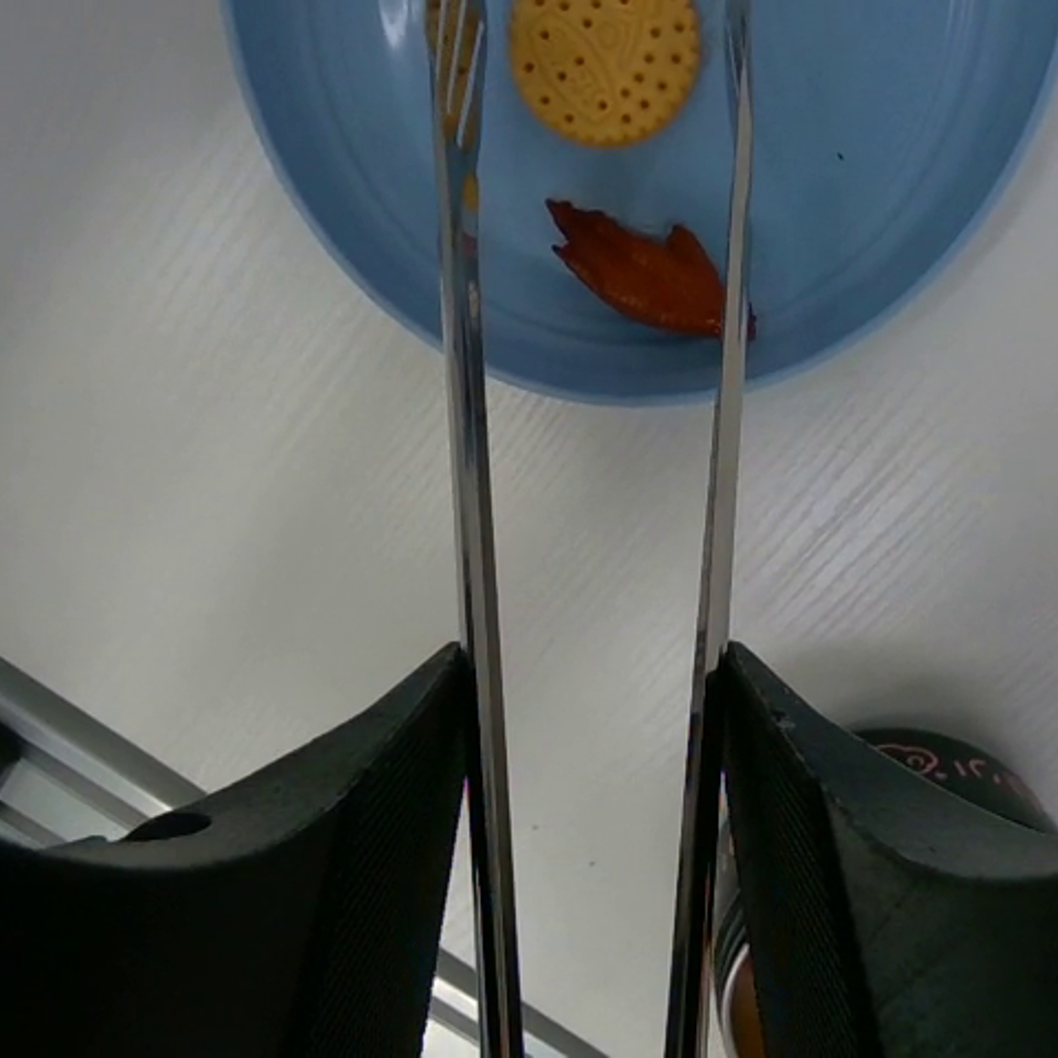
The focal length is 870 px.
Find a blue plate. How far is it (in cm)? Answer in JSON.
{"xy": [893, 104], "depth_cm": 22.3}
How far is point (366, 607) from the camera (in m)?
0.28
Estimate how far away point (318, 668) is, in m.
0.29
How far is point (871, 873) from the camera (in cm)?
6.3
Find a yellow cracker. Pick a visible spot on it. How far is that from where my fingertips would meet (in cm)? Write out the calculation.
Where the fingertips would meet: at (591, 654), depth ≈ 14.9 cm
Yellow cracker: at (605, 67), depth ≈ 21.5 cm
Ahead = object depth - fingertip depth = 21.5 - 14.9 = 6.6 cm
Right of the fingertips ≈ 0.2 cm
Down from the fingertips ≈ -13.8 cm
Straight-line distance = sqrt(ahead^2 + right^2 + down^2) = sqrt(6.6^2 + 0.2^2 + (-13.8)^2) = 15.3 cm
